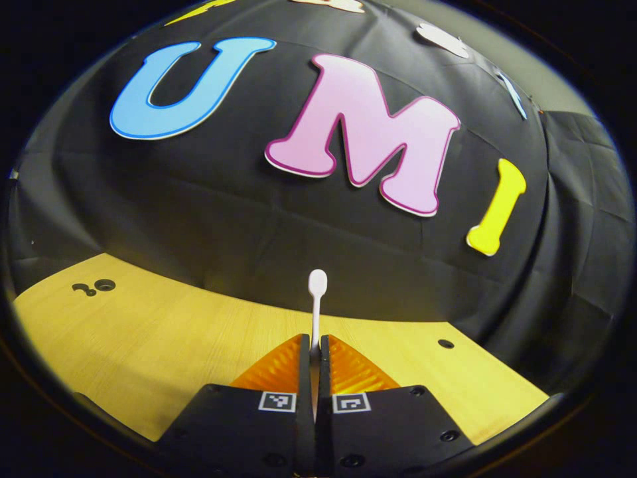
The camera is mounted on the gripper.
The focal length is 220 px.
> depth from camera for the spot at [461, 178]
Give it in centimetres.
38.5
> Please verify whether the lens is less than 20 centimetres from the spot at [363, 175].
no
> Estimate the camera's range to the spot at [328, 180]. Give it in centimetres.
36.1
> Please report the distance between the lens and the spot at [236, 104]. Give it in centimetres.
28.5
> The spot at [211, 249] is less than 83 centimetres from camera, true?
yes
